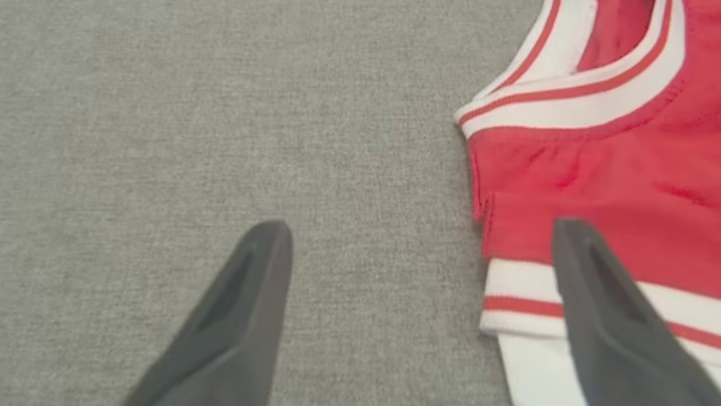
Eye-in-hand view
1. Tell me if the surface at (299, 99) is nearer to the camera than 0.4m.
Yes.
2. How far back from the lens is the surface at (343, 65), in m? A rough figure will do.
It's roughly 0.23m from the lens.
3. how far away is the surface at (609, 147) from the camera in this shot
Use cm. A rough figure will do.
It's about 19cm away.
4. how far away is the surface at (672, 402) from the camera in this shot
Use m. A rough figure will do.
It's 0.07m away.
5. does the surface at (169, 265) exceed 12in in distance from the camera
No.
